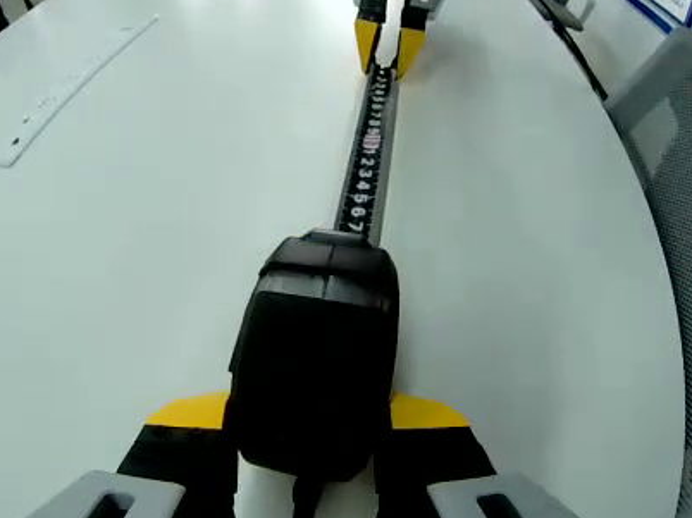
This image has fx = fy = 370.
How far apart are the point at (x=617, y=185) and the point at (x=463, y=11) in real space, point to point? (in inches) Reply in plain English.
Answer: Roughly 14 inches.
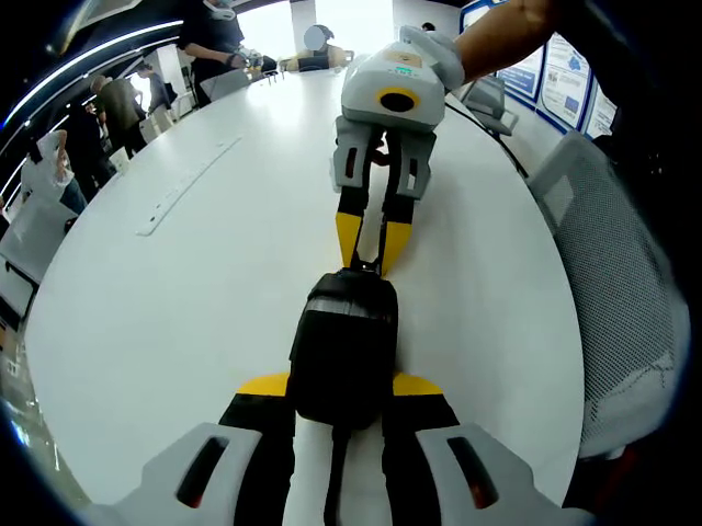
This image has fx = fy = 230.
How far apart are the point at (x=352, y=243) and the point at (x=171, y=233) in real space, point to point? (in inches) Reply in plain English.
Answer: Roughly 10 inches.
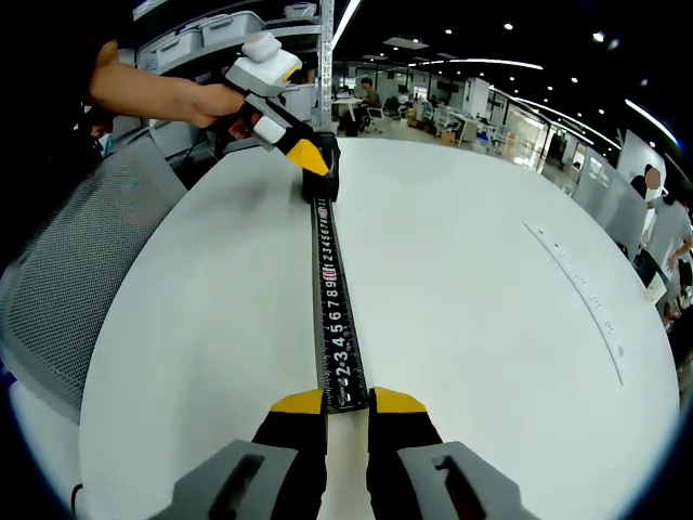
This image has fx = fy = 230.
How far apart are the point at (x=349, y=259) and the point at (x=331, y=150) in real space, point to point? (in inches) Reply in plain English.
Answer: Roughly 6 inches.
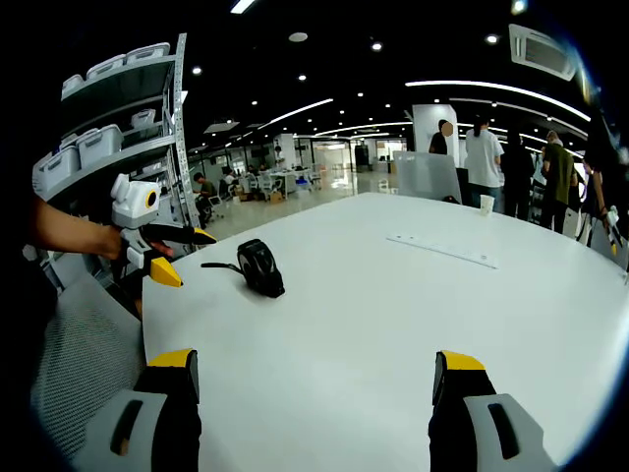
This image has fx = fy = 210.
How far apart are the point at (x=318, y=274) and the point at (x=295, y=252) in real space, point to point? (in inches) Reply in plain English.
Answer: Roughly 5 inches.
